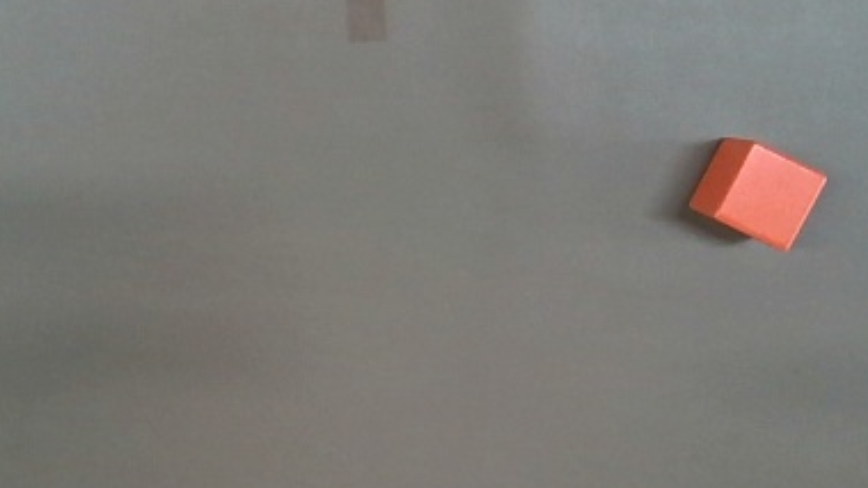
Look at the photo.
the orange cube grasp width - 6 centimeters
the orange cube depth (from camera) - 51 centimeters
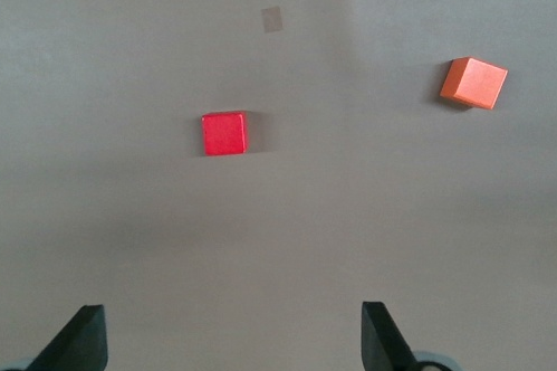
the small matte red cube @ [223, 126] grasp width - 5 centimeters
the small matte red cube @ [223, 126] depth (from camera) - 52 centimeters
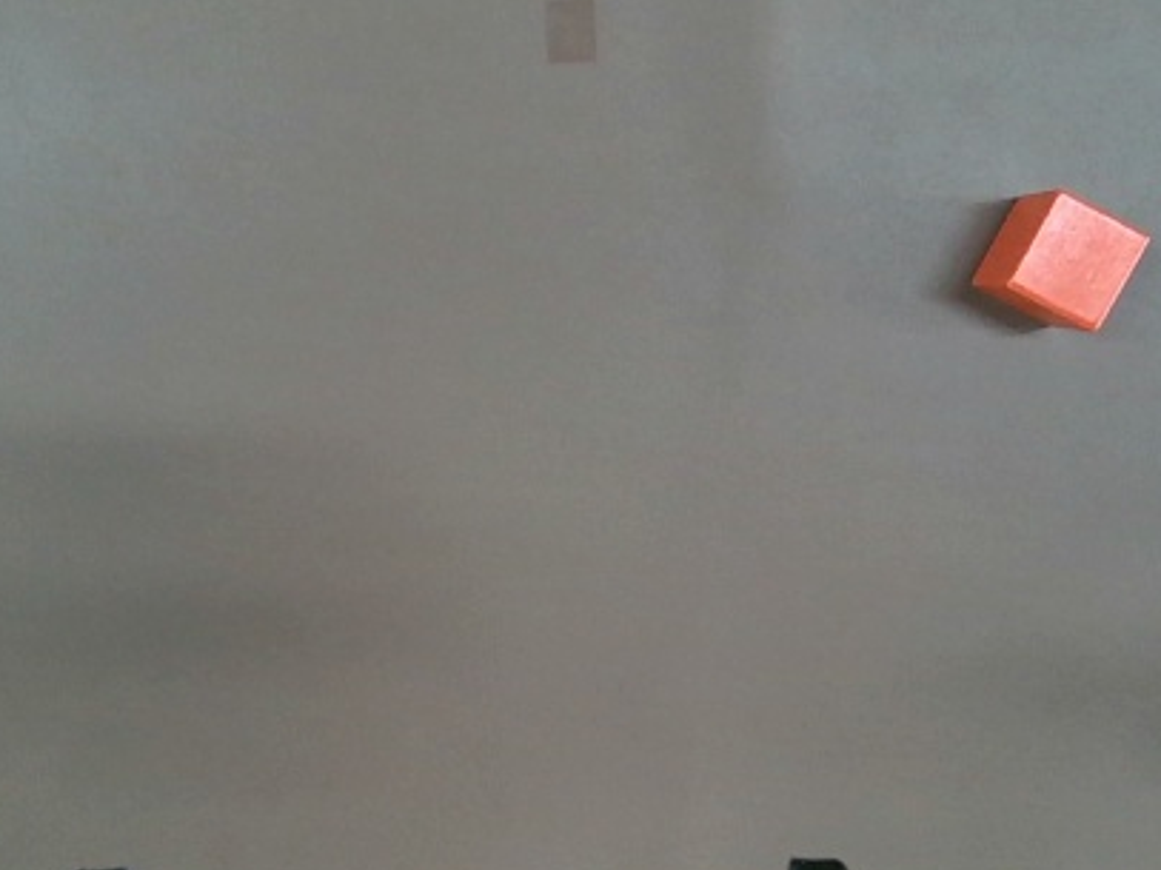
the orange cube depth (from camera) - 50 centimeters
